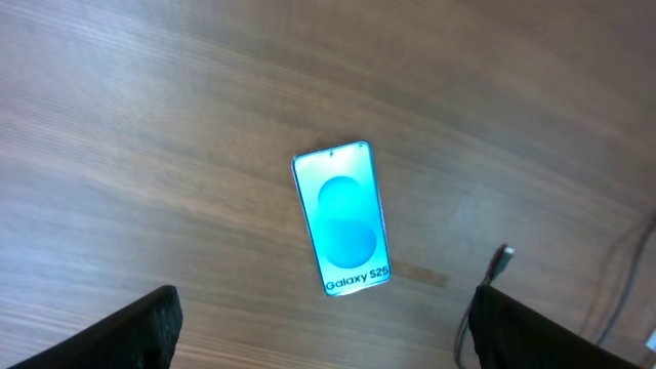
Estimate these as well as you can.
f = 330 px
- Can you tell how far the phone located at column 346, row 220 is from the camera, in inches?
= 12.0
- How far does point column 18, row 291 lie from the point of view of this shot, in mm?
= 279
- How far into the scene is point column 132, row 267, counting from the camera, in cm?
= 29.1
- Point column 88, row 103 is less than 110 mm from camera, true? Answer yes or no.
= No.
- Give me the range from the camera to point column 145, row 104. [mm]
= 256
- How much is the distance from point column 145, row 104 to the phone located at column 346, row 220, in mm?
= 192
